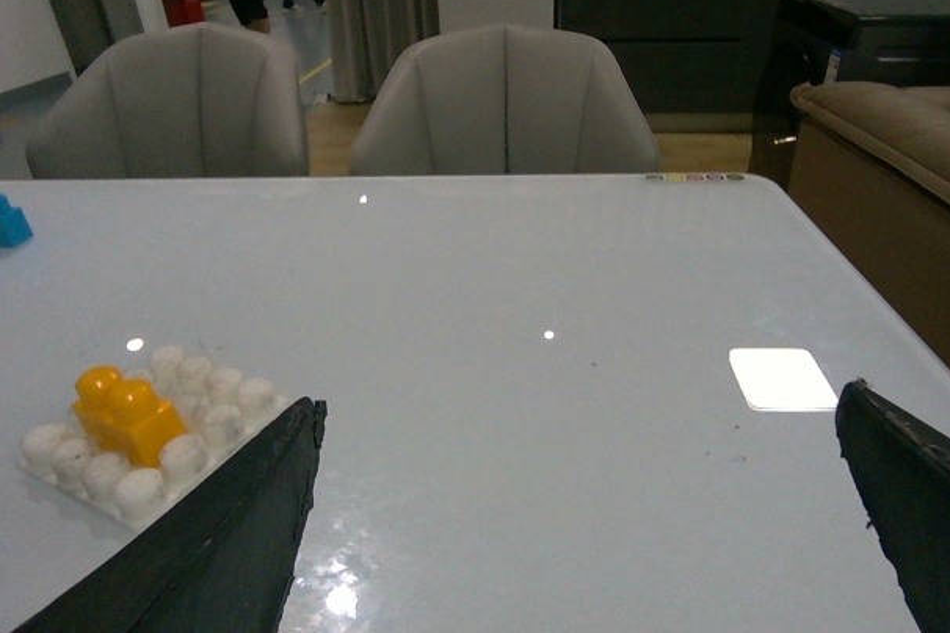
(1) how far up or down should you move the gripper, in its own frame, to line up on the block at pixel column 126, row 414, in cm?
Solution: Down by 20.6cm.
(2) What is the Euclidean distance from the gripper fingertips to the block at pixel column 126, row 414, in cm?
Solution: 38.3cm.
